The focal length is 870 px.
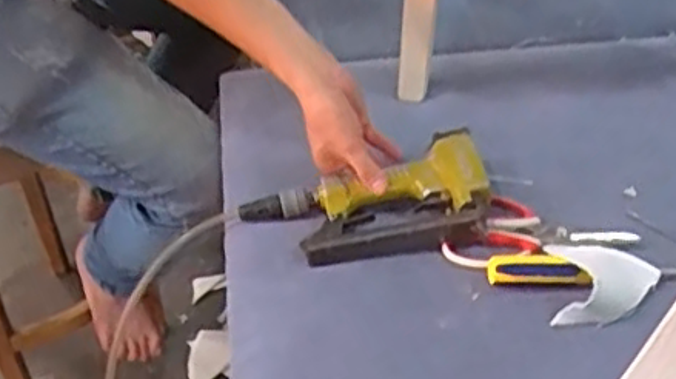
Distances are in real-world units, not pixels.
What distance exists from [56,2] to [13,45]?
96 mm

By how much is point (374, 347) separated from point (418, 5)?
16.20 inches

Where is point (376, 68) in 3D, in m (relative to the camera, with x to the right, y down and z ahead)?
(0.047, -0.146, 1.056)

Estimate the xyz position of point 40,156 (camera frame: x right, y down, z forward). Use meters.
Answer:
(-0.353, -0.039, 1.052)

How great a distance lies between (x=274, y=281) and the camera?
0.827m

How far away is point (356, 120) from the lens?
87.6 centimetres

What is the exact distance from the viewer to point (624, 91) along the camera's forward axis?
3.414 feet

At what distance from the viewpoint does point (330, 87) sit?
33.65 inches

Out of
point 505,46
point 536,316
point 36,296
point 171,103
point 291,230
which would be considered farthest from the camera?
point 36,296

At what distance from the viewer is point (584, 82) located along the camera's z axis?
1.058 m

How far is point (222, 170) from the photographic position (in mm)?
1009

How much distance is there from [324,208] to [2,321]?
0.690m

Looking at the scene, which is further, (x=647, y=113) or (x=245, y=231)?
(x=647, y=113)

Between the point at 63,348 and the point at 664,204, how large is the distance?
112.5 centimetres

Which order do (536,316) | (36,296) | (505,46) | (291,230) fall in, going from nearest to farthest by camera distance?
(536,316), (291,230), (505,46), (36,296)

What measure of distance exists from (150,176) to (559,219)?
473 millimetres

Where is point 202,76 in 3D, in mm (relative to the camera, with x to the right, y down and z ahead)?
(-218, -182, 1417)

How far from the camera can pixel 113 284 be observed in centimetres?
140.2

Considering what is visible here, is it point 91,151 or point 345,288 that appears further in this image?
point 91,151

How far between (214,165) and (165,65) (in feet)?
1.367

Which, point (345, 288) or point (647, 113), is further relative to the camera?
point (647, 113)

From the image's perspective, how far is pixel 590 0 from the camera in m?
1.200

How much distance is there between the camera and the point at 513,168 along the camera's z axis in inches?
37.07
